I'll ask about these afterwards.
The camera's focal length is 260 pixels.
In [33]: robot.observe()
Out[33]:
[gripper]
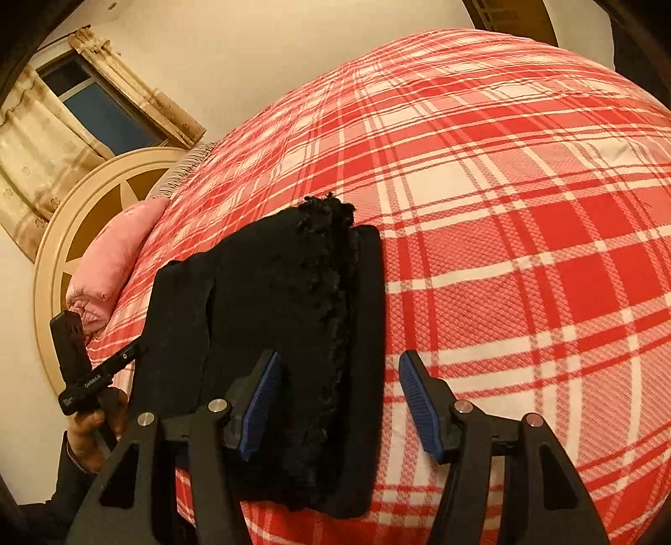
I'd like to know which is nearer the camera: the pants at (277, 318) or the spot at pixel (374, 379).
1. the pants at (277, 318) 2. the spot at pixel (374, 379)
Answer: 2
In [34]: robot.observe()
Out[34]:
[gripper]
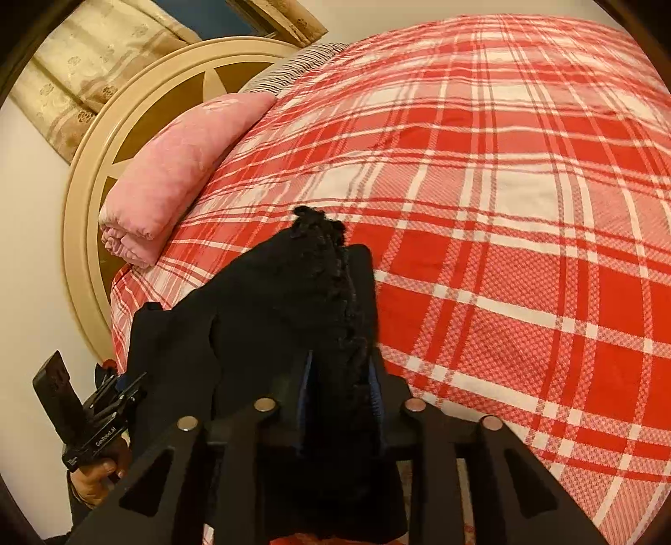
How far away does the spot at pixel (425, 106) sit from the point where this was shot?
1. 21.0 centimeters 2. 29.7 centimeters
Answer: 1
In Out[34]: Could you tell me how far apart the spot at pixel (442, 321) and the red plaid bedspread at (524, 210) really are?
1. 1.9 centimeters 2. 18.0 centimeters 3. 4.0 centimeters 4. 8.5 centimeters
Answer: 4
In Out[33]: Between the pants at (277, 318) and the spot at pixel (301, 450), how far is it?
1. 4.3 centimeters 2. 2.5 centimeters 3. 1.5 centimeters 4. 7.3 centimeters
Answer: 4
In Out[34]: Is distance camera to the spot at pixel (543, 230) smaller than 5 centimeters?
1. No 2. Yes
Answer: 1
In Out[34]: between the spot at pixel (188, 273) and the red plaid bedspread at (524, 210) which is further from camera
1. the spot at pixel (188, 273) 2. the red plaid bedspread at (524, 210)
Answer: 1
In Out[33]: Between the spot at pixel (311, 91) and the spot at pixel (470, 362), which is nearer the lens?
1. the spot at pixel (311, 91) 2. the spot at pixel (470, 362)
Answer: 2
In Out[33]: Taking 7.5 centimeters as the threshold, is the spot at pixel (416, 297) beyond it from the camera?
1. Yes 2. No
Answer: 1
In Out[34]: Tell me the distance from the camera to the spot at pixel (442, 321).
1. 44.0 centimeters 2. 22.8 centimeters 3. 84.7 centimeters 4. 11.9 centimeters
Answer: 4
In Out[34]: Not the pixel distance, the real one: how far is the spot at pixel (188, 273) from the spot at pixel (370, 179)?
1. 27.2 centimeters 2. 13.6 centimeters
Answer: 1
